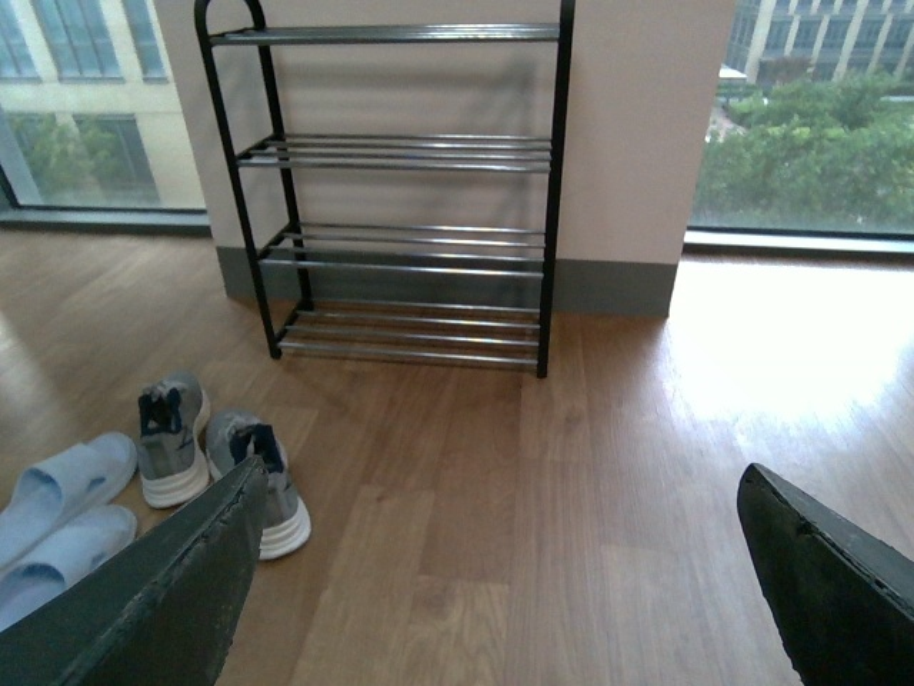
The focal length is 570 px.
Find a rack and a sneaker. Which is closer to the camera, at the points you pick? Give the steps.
Rack: pixel (324, 325), depth ≈ 113.3 cm
Sneaker: pixel (173, 403), depth ≈ 78.3 cm
Compare the depths: 78.3 < 113.3
Closer to the camera: sneaker
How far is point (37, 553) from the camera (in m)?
0.655
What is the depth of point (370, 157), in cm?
105.3
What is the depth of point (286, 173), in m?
1.104
